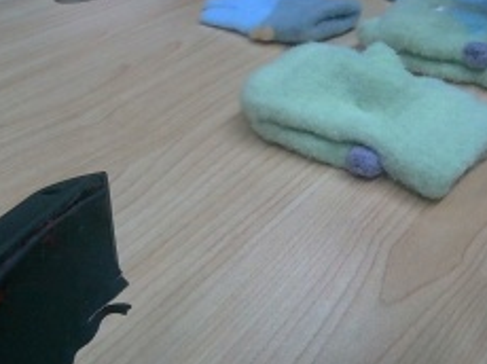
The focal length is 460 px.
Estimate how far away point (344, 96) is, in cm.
20.9
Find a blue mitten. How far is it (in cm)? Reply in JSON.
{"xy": [274, 11], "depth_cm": 31.9}
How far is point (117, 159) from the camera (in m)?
0.22
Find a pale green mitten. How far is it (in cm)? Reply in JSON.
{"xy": [337, 104], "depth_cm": 20.5}
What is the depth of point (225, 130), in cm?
23.2
